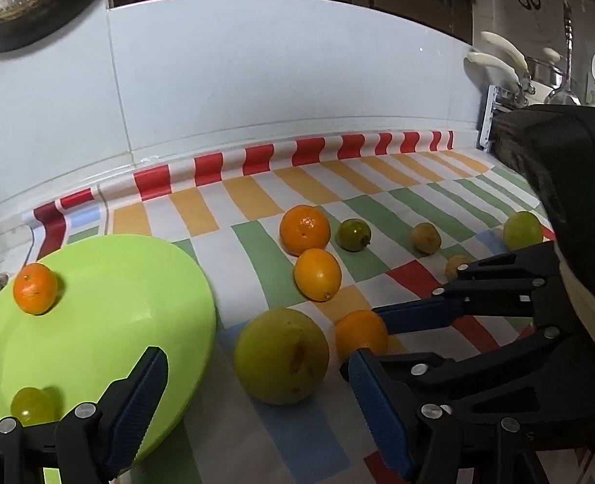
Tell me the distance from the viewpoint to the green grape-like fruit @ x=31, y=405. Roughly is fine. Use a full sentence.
The green grape-like fruit @ x=31, y=405 lies at roughly 9 centimeters from the camera.
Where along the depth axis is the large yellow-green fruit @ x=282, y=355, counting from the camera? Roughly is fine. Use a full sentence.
The large yellow-green fruit @ x=282, y=355 has a depth from the camera of 12 centimeters.
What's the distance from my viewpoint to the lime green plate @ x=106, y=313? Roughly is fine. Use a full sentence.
Looking through the camera, the lime green plate @ x=106, y=313 is about 18 centimeters away.
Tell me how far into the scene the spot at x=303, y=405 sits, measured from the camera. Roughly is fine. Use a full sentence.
The spot at x=303, y=405 has a depth from the camera of 14 centimeters.
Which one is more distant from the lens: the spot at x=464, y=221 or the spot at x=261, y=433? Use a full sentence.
Given the spot at x=464, y=221 and the spot at x=261, y=433, the farther one from the lens is the spot at x=464, y=221.
